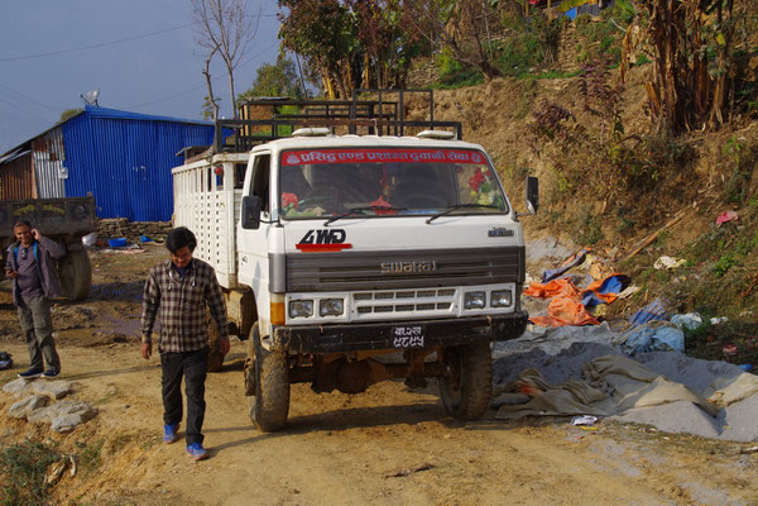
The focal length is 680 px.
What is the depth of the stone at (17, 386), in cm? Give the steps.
Opposite edges: (4, 393), (30, 382)
Real size ≈ 30.8 cm
Apparent size = √((30 − 4)² + (393 − 382)²) = 28 px
Depth = focal length × real size ÷ apparent size = 680 × 30.8 ÷ 28 = 748.0 cm
